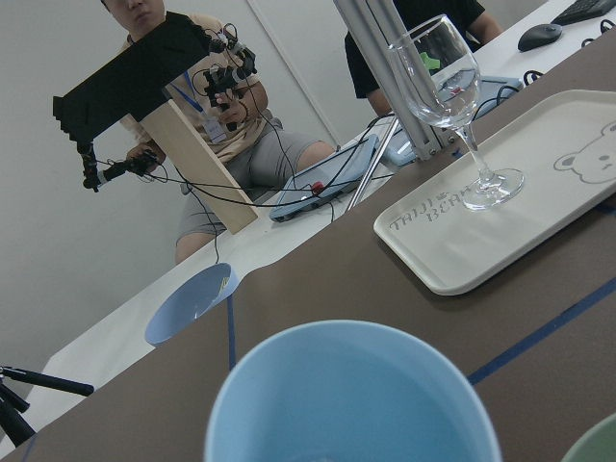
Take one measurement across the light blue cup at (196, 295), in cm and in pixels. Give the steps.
True size ≈ 19.2 cm
Endpoints: (145, 333), (232, 270)
Size in the image = sqrt((232 - 145)^2 + (333 - 270)^2) = 107 px
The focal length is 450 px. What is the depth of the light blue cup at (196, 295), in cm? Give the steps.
Distance = focal length * true size / size in the image = 450 * 19.2 / 107 = 80.7 cm
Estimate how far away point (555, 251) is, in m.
0.382
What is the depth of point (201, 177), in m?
1.233
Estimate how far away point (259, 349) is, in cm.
19.0
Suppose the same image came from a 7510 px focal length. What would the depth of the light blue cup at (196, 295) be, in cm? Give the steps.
Distance = focal length * true size / size in the image = 7510 * 19.2 / 107 = 1347.6 cm
